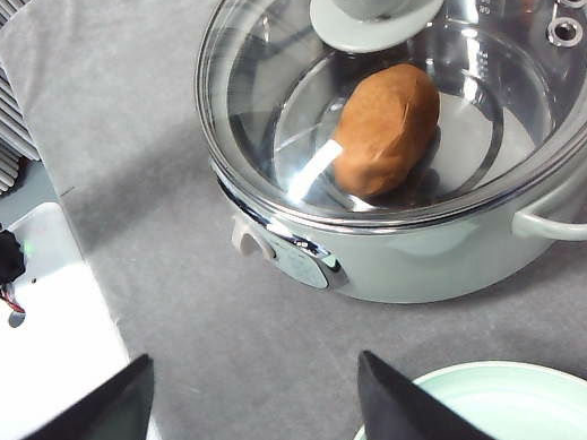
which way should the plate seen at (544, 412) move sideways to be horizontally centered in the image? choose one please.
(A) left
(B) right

A

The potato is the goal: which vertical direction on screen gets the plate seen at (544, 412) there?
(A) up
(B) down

A

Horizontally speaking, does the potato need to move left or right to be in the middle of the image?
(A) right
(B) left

B

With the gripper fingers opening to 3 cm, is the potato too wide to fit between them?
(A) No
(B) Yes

B

